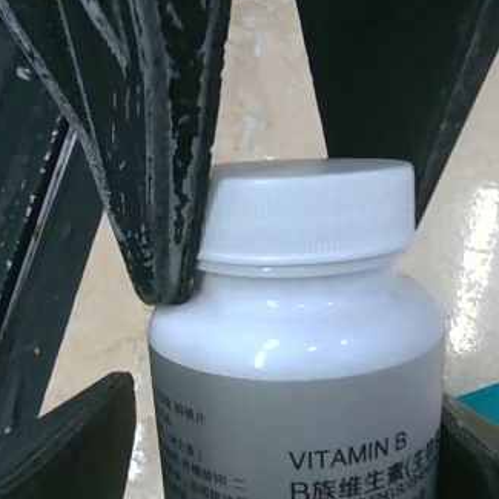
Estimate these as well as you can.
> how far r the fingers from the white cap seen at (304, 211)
Estimated at 7.4 centimeters.
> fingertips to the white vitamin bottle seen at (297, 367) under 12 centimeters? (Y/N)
Y
